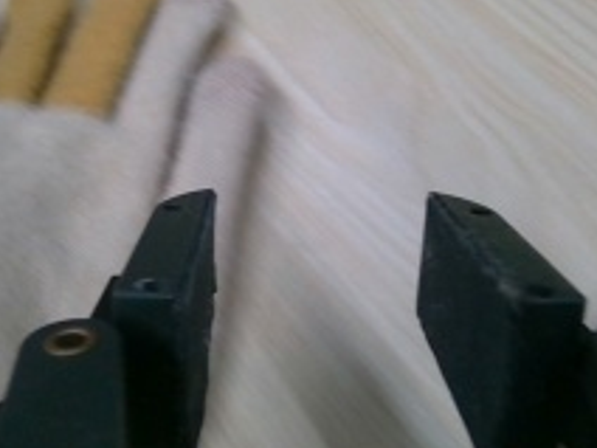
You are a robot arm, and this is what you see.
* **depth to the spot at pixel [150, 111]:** 15.9 cm
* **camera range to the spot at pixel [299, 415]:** 13.5 cm
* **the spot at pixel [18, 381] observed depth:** 6.0 cm
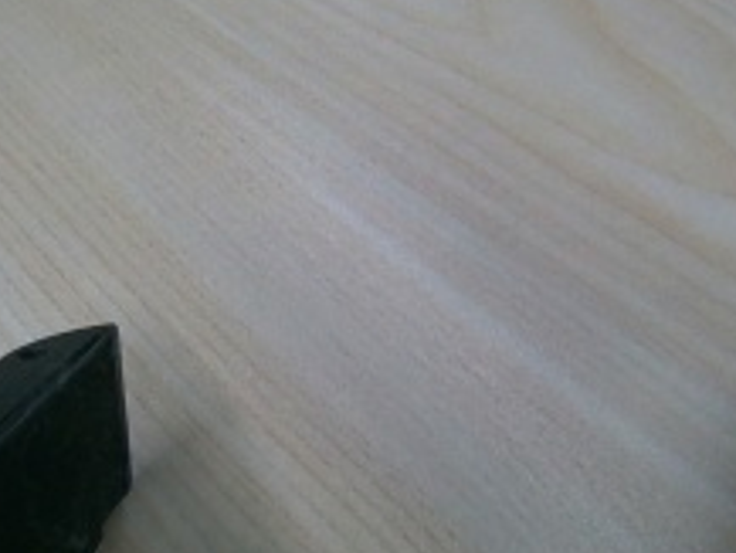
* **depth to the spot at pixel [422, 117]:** 12.9 cm
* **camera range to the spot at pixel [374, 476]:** 9.9 cm
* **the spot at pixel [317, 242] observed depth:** 11.7 cm
